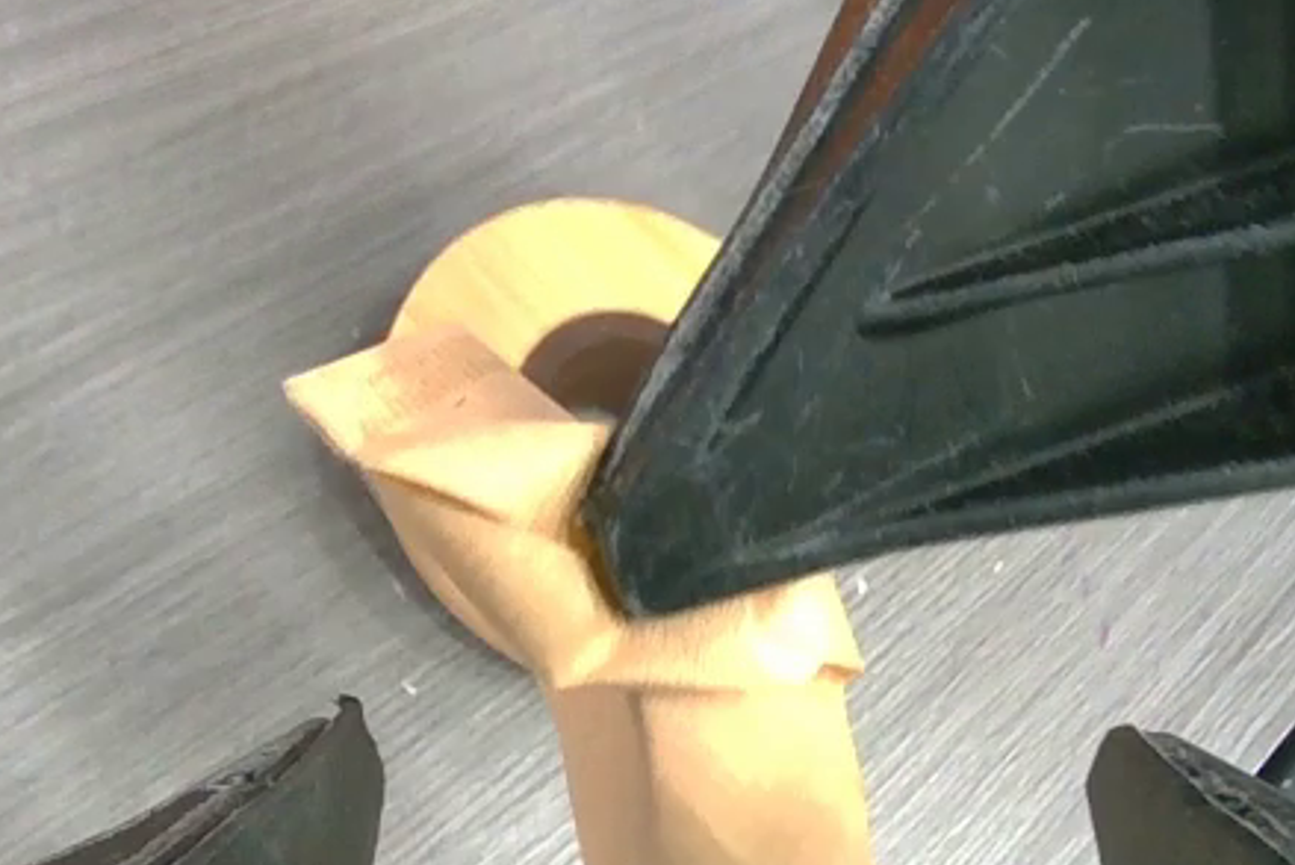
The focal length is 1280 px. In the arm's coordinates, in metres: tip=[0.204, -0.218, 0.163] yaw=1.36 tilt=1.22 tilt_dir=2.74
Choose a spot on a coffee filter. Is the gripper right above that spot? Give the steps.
Coffee filter: at (724, 769)
Spot straight below the gripper: (742, 750)
Offset right in the image ~ -0.006 m
Offset up in the image ~ -0.003 m
Image right, in the arm's axes = (cos(yaw), sin(yaw)) = (cos(1.36), sin(1.36)) = (0.209, 0.978)
Image up, in the arm's axes = (-sin(yaw), cos(yaw)) = (-0.978, 0.209)
Move = offset right * image right + offset up * image up = -0.006 * (0.209, 0.978) + (-0.003) * (-0.978, 0.209) = (0.002, -0.006) m
Target = tip + move = (0.204, -0.218) + (0.002, -0.006) = (0.206, -0.224) m
Distance to move = sqrt(0.002**2 + (-0.006)**2) = 0.006 m
Lined up (within 0.02 m)? 0.006 < 0.02, so yes
